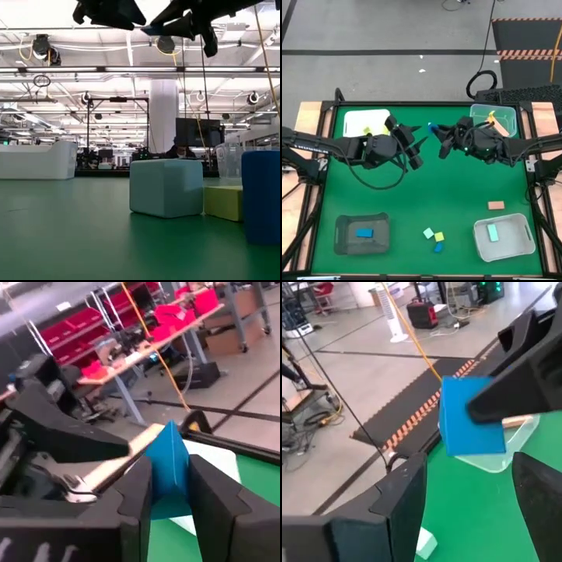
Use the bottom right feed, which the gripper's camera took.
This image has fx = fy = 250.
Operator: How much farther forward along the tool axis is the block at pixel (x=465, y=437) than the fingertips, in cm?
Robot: 1.4
